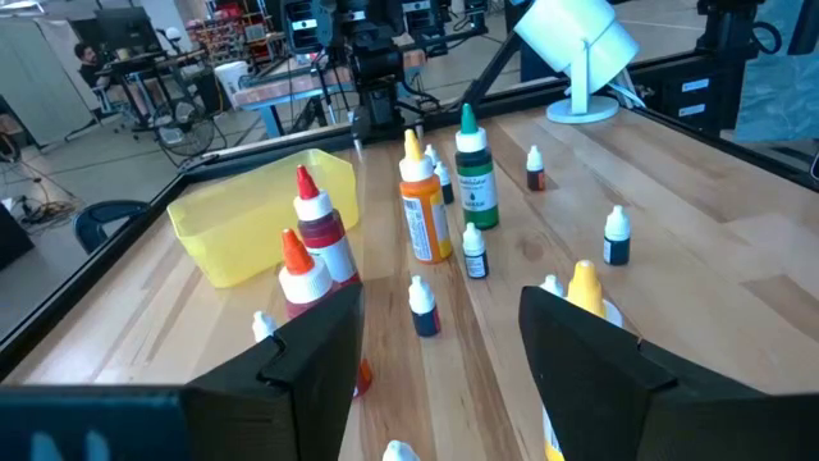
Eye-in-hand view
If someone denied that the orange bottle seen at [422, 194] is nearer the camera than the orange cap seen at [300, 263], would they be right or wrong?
right
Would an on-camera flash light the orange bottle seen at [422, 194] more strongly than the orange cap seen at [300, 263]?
no
